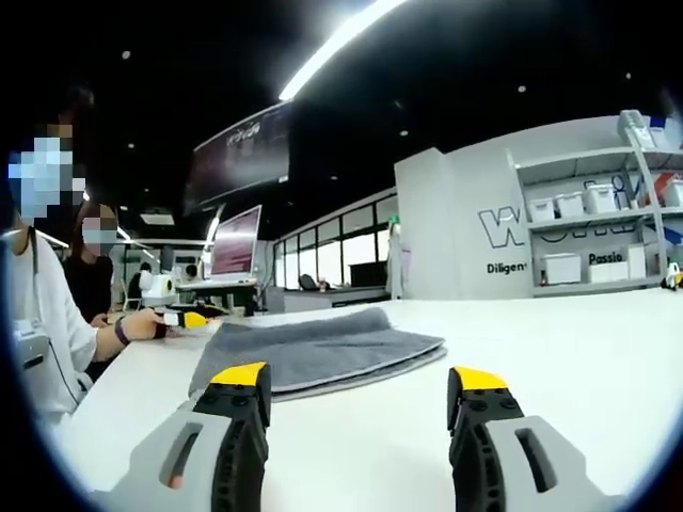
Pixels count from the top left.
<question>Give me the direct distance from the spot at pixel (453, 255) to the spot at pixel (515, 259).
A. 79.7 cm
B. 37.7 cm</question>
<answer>A</answer>
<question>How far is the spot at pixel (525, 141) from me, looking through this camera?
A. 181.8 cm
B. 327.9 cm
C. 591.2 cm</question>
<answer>A</answer>
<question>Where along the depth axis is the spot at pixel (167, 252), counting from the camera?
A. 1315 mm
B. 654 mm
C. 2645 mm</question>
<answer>C</answer>
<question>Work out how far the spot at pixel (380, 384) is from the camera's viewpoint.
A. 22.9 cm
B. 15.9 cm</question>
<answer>A</answer>
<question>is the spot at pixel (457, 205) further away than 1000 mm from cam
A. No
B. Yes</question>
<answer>B</answer>
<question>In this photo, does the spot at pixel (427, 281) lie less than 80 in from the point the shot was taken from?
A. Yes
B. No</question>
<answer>B</answer>
